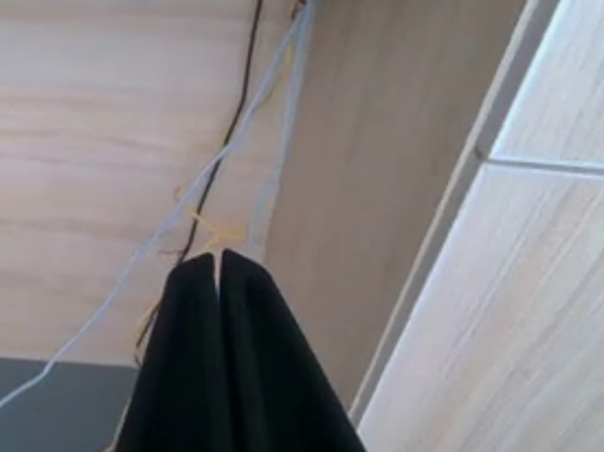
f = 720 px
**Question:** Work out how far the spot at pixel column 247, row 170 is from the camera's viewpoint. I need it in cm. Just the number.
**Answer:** 99.3

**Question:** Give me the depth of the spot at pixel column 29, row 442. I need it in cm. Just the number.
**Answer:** 108.5

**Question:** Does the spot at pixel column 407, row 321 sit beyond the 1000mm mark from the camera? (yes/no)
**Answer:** no

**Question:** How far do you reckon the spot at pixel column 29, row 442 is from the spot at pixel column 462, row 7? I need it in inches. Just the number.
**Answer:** 36.6

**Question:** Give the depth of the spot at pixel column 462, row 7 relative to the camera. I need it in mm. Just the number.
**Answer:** 477

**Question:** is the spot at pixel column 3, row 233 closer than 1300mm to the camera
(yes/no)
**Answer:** yes

